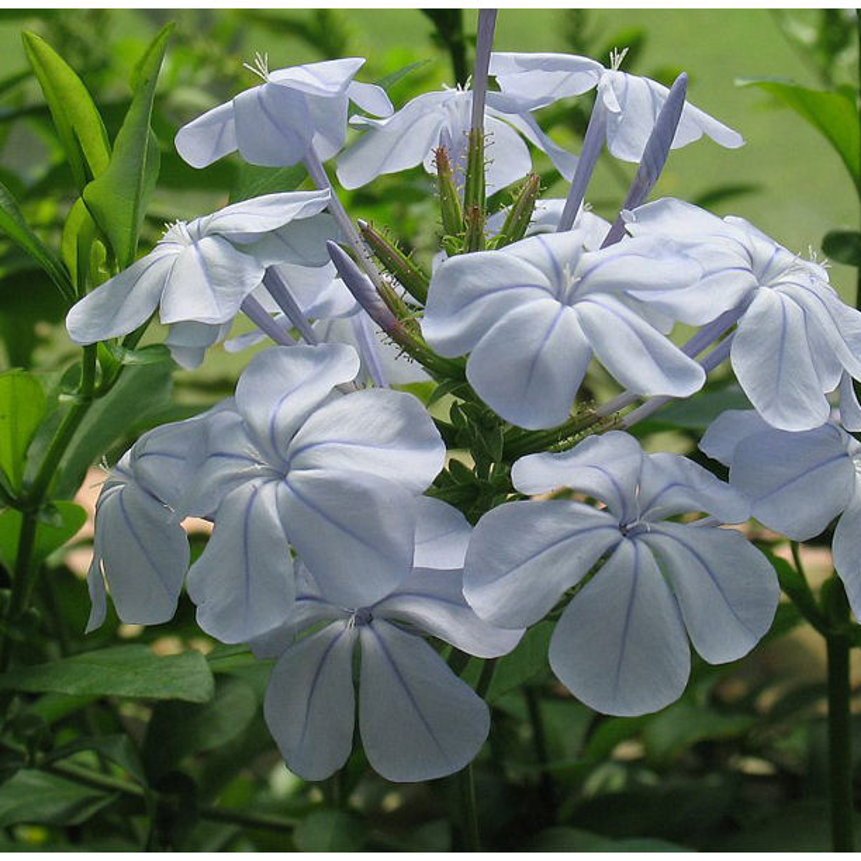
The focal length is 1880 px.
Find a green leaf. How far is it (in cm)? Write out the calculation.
Pixel: (130, 162)
Edge pixels: (118, 263), (169, 24)
Span in pixels = sqrt((169 - 118)^2 + (263 - 24)^2) = 244 px
Physical span ≈ 2.7 cm
Distance = focal length * physical span / span in pixels = 1880 * 2.7 / 244 = 20.8 cm
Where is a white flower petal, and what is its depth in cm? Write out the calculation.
Pixel: (622, 638)
Edge pixels: (618, 713), (628, 540)
Span in pixels = sqrt((628 - 618)^2 + (713 - 540)^2) = 173 px
Physical span ≈ 1.6 cm
Distance = focal length * physical span / span in pixels = 1880 * 1.6 / 173 = 17.4 cm
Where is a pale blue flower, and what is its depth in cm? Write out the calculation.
Pixel: (632, 574)
Edge pixels: (483, 515), (767, 628)
Span in pixels = sqrt((767 - 483)^2 + (628 - 515)^2) = 306 px
Physical span ≈ 2.9 cm
Distance = focal length * physical span / span in pixels = 1880 * 2.9 / 306 = 17.8 cm
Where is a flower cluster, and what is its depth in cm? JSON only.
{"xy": [518, 376], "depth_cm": 17.2}
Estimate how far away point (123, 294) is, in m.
0.195
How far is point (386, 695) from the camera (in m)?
0.182
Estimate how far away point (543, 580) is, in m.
0.174
